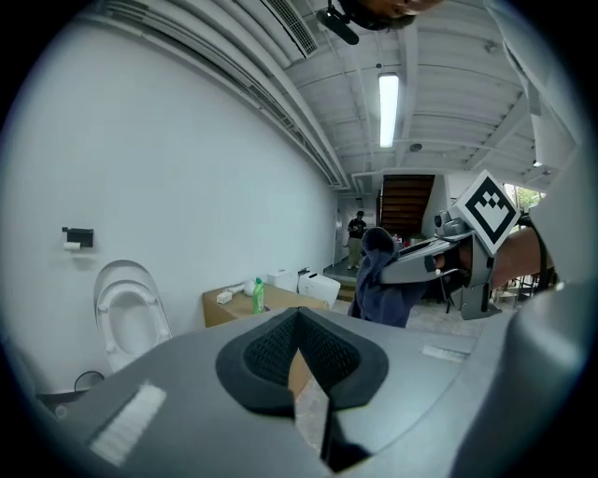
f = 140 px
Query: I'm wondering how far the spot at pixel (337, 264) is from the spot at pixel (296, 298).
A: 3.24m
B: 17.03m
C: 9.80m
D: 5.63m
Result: A
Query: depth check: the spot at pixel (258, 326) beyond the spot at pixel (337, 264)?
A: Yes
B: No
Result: B
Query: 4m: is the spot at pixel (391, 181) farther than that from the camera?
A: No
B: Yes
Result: A
